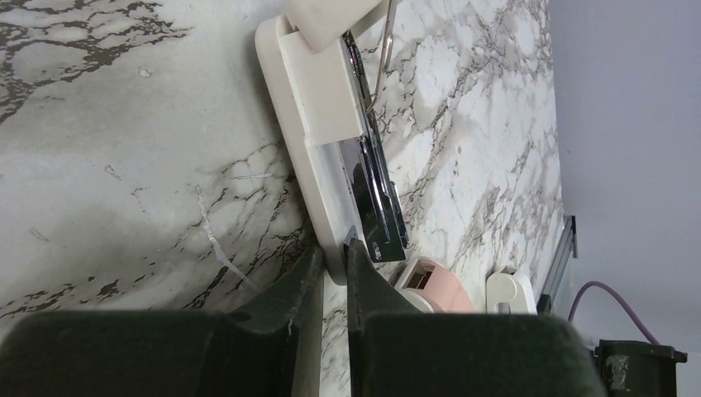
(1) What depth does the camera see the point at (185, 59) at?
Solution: About 4.3 inches.
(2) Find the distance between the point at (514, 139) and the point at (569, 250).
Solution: About 14.5 inches.
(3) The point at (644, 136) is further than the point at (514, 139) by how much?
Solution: About 5.6 inches.
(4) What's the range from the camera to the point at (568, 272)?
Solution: About 24.9 inches.
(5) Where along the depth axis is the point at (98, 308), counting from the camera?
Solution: About 3.7 inches.
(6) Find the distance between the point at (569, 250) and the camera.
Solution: About 25.1 inches.
